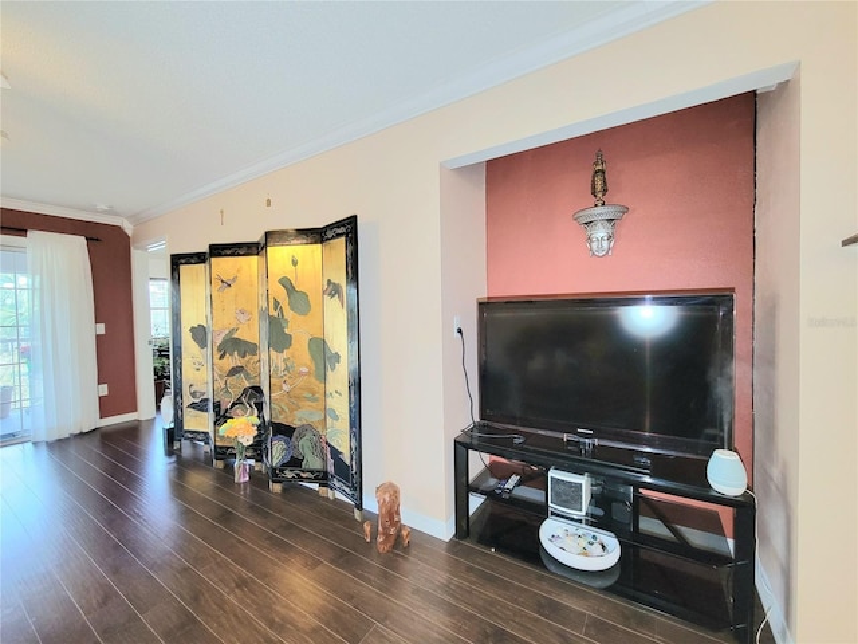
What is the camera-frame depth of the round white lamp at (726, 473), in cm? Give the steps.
Opposite edges: (726, 449), (726, 496)
Physical size across the line of sight ≈ 19.2 cm
Size in the image = 496 - 449 = 47 px
Focal length ≈ 350 px
Depth = focal length × physical size / size in the image = 350 × 19.2 / 47 = 143.0 cm
